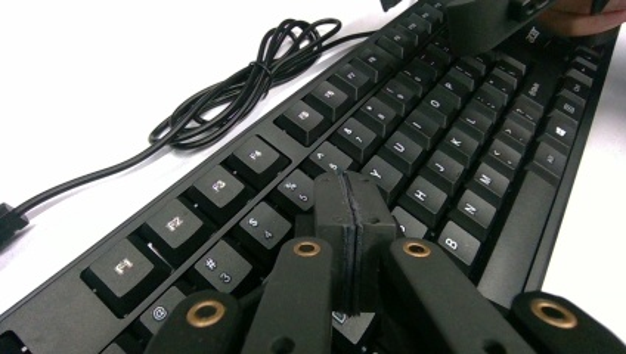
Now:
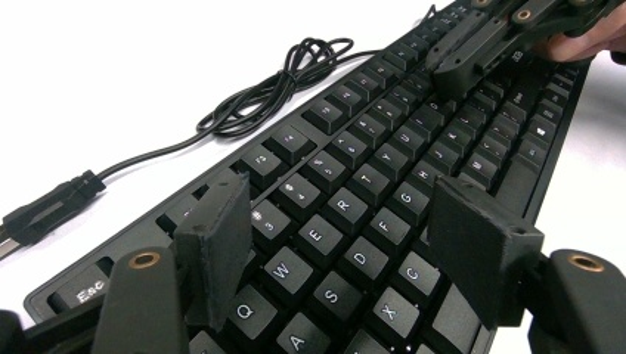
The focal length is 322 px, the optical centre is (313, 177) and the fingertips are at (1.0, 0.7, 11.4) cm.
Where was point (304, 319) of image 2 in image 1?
out of view
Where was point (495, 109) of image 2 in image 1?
[507, 105]
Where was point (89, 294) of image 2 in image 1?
out of view
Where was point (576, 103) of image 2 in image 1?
[600, 94]
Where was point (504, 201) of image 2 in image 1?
[516, 225]
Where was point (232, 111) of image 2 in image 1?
[193, 115]
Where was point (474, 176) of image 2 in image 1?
[481, 193]
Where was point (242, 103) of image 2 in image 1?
[206, 105]
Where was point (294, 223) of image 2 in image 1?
[258, 269]
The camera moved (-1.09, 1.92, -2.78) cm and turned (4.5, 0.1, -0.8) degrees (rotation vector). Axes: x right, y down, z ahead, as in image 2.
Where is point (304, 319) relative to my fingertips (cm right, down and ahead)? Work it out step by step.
Same point in image 1: out of view, so can't triangulate
Estimated depth ≈ 10.6 cm
Right of the camera = (x - centre x) * depth / focal length = (304 - 313) * 10.6 / 322 = -0.3 cm
Down from the camera = (y - centre y) * depth / focal length = (319 - 177) * 10.6 / 322 = 4.7 cm
From the fingertips = (right, down, depth) - fingertips = (-0.3, 4.7, 10.6) - (1.0, 0.7, 11.4) = (-1.3, 4.0, -0.8) cm
Between the fingers? no
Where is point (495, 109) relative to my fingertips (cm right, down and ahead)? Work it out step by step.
Same point in image 1: (507, 105)
Lens distortion: small
With the camera's turn undone = (507, 105) rotated by (-4.5, -0.1, 0.8) degrees = (504, 134)
Parallax in y = 134 - 109 = 25 px
Pixels from centre = 134 - 177 = -43 px
Depth = (focal length * move down - pixels from centre * move ahead) / parallax = (322 * 1.92 - (-43) * (-2.78)) / 25 = (618.24 - 119.54) / 25 = 498.7 / 25 = 19.9 cm
Right of the camera ≈ 11.4 cm
Down from the camera ≈ -4.2 cm
From the fingertips = (right, down, depth) - fingertips = (11.4, -4.2, 19.9) - (1.0, 0.7, 11.4) = (10.4, -4.9, 8.5) cm
Between the fingers? no
